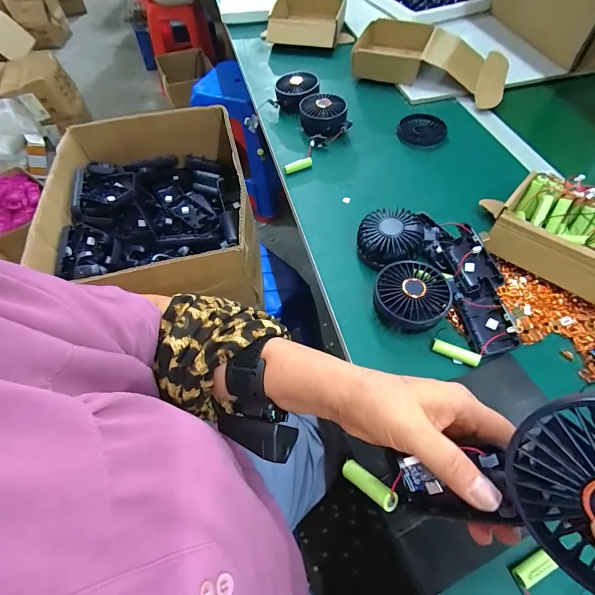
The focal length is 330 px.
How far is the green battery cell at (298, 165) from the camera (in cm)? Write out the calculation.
Endpoints: (283, 170), (312, 161)
Real span ≈ 5.2 cm
Span in pixels = √((312 - 283)² + (170 - 161)²) = 30 px
Distance = focal length × real span / span in pixels = 330 × 5.2 / 30 = 57.2 cm
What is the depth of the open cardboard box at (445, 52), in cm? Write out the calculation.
Endpoints: (355, 42), (505, 81)
Real span ≈ 33.4 cm
Span in pixels = √((505 - 355)² + (81 - 42)²) = 155 px
Distance = focal length × real span / span in pixels = 330 × 33.4 / 155 = 71.1 cm
